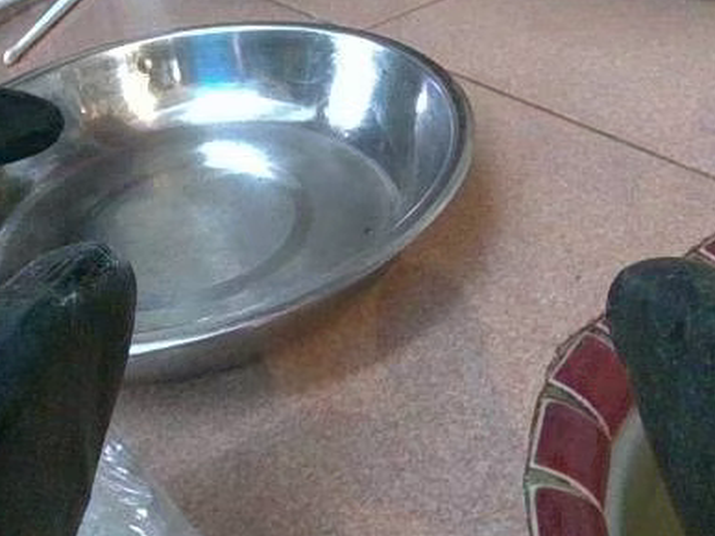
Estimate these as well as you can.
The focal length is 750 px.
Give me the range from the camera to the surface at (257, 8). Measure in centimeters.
Roughly 36.2 cm from the viewpoint.
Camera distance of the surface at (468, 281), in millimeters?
Around 190 mm.
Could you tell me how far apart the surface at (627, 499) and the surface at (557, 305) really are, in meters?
approx 0.047 m
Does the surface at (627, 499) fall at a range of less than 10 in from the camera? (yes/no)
yes
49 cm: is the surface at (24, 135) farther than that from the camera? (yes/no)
no
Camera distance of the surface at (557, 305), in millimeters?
It's about 181 mm away.
